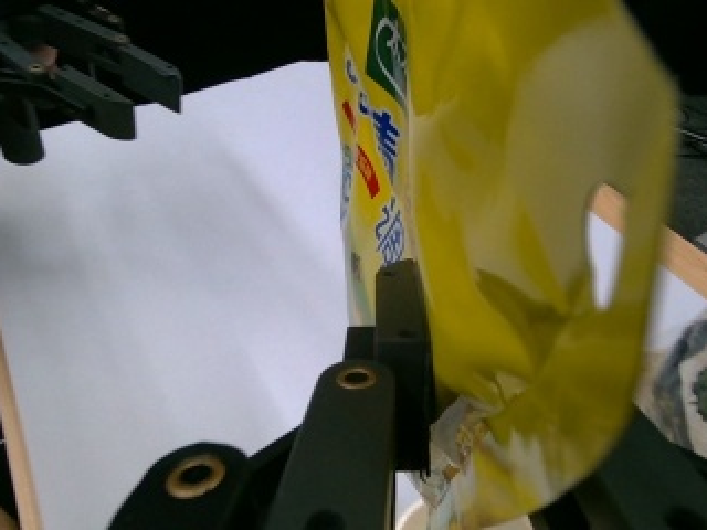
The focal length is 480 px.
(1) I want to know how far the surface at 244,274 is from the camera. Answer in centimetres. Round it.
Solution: Its depth is about 42 cm.
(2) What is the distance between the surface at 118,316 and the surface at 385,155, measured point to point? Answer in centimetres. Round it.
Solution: Around 34 cm, point to point.
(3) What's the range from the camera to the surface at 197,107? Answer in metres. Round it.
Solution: The camera is 0.58 m from the surface at 197,107.
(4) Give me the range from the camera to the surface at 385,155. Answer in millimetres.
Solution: The surface at 385,155 sits about 118 mm away.
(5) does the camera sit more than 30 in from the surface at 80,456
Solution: no
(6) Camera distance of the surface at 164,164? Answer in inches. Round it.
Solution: That's 20 in.
